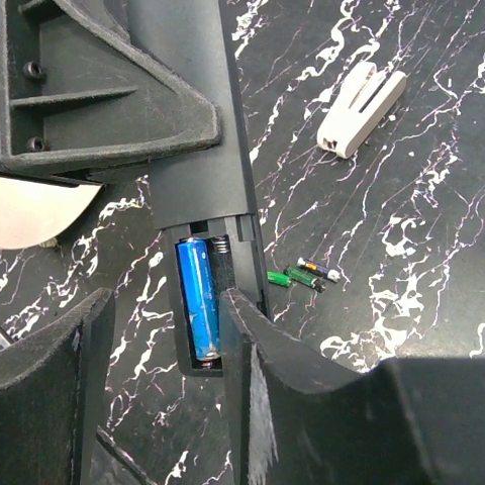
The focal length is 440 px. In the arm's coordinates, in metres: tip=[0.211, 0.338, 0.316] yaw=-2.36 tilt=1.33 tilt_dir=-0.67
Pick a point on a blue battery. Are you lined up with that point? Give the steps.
Blue battery: pixel (194, 262)
Spot straight below the gripper: (176, 306)
Offset right in the image ≈ 0.011 m
Offset up in the image ≈ 0.012 m
Image right, in the arm's axes = (cos(yaw), sin(yaw)) = (cos(-2.36), sin(-2.36)) = (-0.710, -0.704)
Image up, in the arm's axes = (-sin(yaw), cos(yaw)) = (0.704, -0.710)
Move = offset right * image right + offset up * image up = 0.011 * (-0.710, -0.704) + 0.012 * (0.704, -0.710) = (0.001, -0.016) m
Goal = tip + move = (0.211, 0.338) + (0.001, -0.016) = (0.212, 0.322) m
Length of the move = sqrt(0.001^2 + (-0.016)^2) = 0.016 m
Lined up (within 0.02 m)? 0.016 < 0.02, so yes
